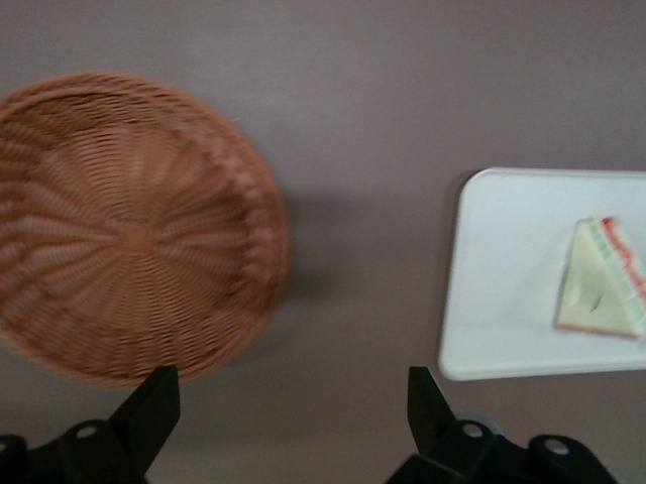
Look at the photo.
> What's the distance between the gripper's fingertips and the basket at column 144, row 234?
about 29.3 cm
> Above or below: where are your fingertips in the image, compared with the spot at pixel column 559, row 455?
above
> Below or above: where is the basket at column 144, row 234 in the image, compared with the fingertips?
above
